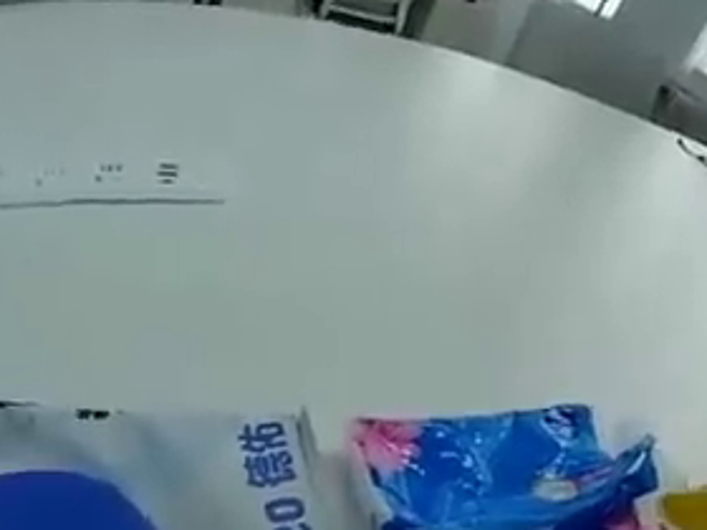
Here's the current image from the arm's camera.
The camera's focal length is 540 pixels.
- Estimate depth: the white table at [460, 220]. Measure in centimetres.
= 38.8
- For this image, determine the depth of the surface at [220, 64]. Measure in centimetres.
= 55.0
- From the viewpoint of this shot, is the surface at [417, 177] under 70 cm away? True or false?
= True
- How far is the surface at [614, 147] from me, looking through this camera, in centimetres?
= 75.1
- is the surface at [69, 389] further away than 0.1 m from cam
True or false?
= True
